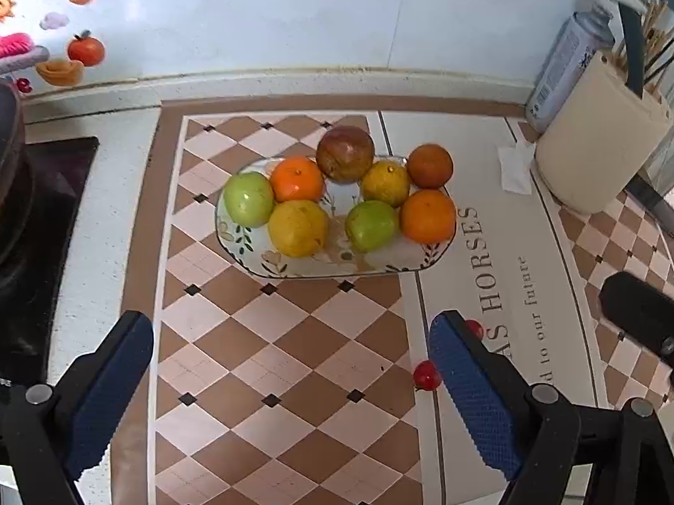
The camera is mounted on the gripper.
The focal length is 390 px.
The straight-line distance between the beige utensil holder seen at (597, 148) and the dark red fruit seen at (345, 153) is thirty-five centimetres.
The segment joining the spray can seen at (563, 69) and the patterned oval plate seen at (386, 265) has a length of forty-two centimetres.
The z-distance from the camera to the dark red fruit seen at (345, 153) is forty-two centimetres.
